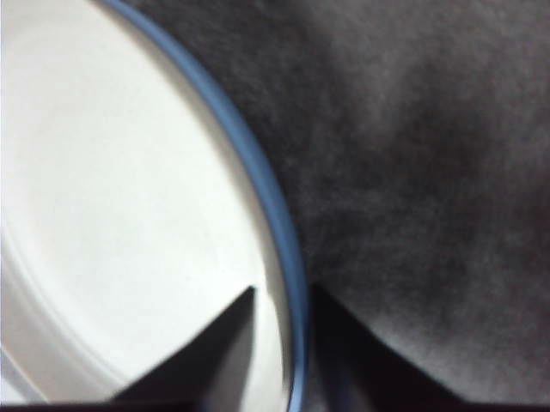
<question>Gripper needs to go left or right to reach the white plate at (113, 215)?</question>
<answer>Left</answer>
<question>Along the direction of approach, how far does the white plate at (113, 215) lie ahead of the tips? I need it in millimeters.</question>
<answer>45 millimeters</answer>
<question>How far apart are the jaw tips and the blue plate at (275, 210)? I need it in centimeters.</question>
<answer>2.9 centimeters</answer>
